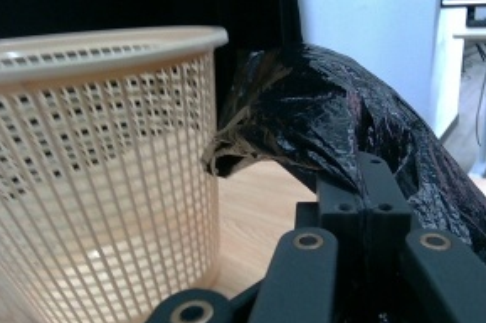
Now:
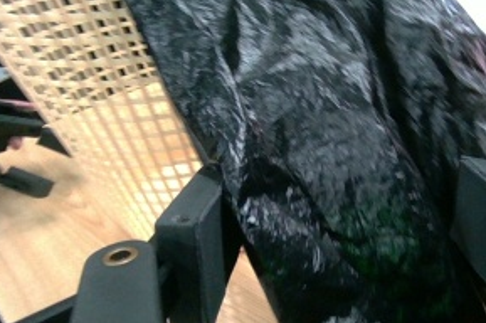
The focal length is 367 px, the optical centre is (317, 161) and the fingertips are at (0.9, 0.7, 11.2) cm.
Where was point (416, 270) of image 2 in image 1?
[217, 315]
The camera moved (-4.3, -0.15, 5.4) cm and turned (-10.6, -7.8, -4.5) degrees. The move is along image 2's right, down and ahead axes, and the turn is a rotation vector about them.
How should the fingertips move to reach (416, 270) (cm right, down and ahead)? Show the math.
Match in image 1: (217, 315)
Lens distortion: small
With the camera's turn undone = (217, 315) rotated by (10.6, 7.8, 4.5) degrees = (265, 231)
Disparity in x = 265 - 416 = -151 px
Pixels from centre = 265 - 317 = -52 px
Depth = (focal length * move right - pixels from centre * move ahead) / disparity = (367 * (-4.3) - (-52) * 5.4) / (-151) = (-1578.1 - (-280.8)) / (-151) = -1297.3 / (-151) = 8.6 cm
Right of the camera = (x - centre x) * depth / focal length = (416 - 317) * 8.6 / 367 = 2.3 cm
Down from the camera = (y - centre y) * depth / focal length = (270 - 161) * 8.6 / 367 = 2.6 cm
From the fingertips = (right, down, depth) - fingertips = (2.3, 2.6, 8.6) - (0.9, 0.7, 11.2) = (1.4, 1.9, -2.6) cm
Is that point where the fingertips would close? maybe
